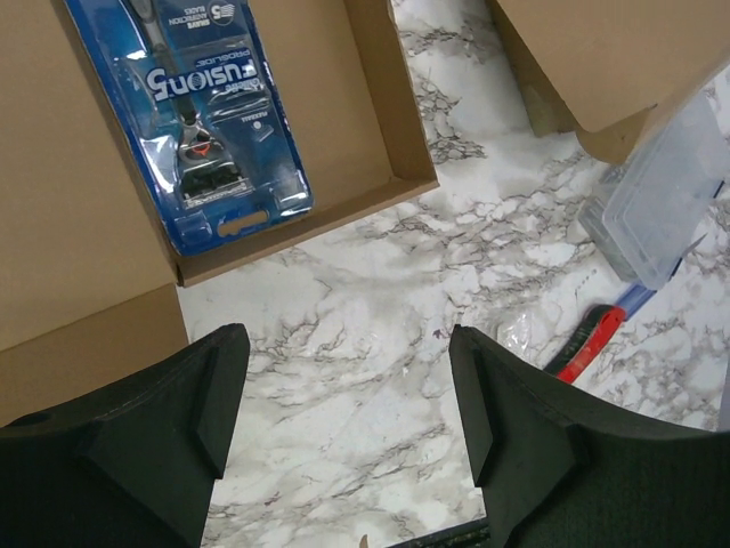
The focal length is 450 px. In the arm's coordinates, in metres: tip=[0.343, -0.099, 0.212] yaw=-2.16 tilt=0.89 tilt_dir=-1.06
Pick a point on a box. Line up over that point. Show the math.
Box: at (89, 271)
Where the gripper would land: (224, 279)
Error right in the picture ≈ -0.080 m
Error up in the picture ≈ 0.014 m
Picture right, in the arm's axes = (cos(yaw), sin(yaw)) = (cos(-2.16), sin(-2.16)) = (-0.556, -0.831)
Picture up, in the arm's axes = (-sin(yaw), cos(yaw)) = (0.831, -0.556)
Move = error right * picture right + error up * picture up = -0.080 * (-0.556, -0.831) + 0.014 * (0.831, -0.556) = (0.056, 0.059) m
New position = tip + move = (0.343, -0.099) + (0.056, 0.059) = (0.399, -0.040) m
Length of the move = sqrt(0.056^2 + 0.059^2) = 0.081 m
Lined up before the move (within 0.02 m)? 0.081 >= 0.02, so no
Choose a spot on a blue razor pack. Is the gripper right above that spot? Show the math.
Blue razor pack: at (180, 65)
Where the gripper would land: (224, 279)
Error right in the picture ≈ -0.028 m
Error up in the picture ≈ 0.133 m
Picture right, in the arm's axes = (cos(yaw), sin(yaw)) = (cos(-2.16), sin(-2.16)) = (-0.556, -0.831)
Picture up, in the arm's axes = (-sin(yaw), cos(yaw)) = (0.831, -0.556)
Move = error right * picture right + error up * picture up = -0.028 * (-0.556, -0.831) + 0.133 * (0.831, -0.556) = (0.126, -0.051) m
New position = tip + move = (0.343, -0.099) + (0.126, -0.051) = (0.469, -0.150) m
Length of the move = sqrt(0.126^2 + (-0.051)^2) = 0.136 m
Lined up (within 0.02 m)? 0.136 >= 0.02, so no
